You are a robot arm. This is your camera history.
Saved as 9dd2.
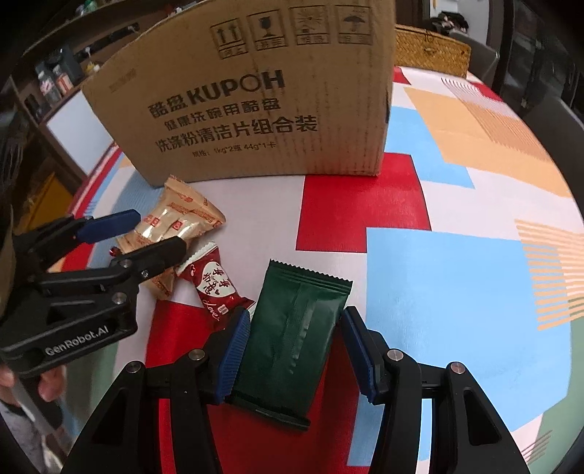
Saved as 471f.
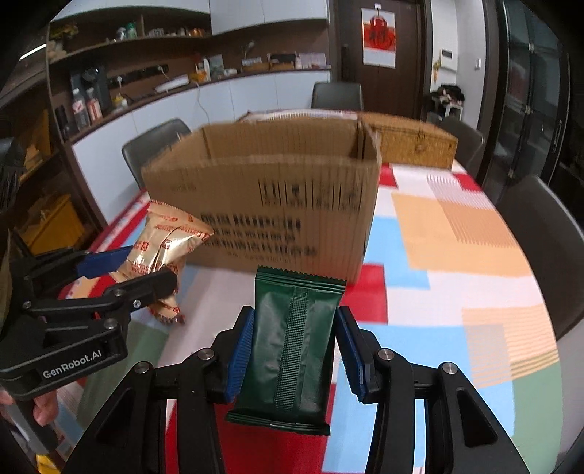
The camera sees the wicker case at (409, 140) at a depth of 436 mm.
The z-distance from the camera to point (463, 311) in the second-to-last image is 112 mm.
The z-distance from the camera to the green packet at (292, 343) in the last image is 105 mm.
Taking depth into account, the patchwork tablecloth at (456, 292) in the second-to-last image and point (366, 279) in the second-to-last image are 64 mm apart.
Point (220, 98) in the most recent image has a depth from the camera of 1500 mm.
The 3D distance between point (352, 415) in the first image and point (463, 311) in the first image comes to 94 mm.
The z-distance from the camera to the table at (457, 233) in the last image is 308 mm.
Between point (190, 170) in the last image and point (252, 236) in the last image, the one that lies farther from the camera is point (252, 236) in the last image.
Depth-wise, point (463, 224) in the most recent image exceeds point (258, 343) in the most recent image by 217 mm.
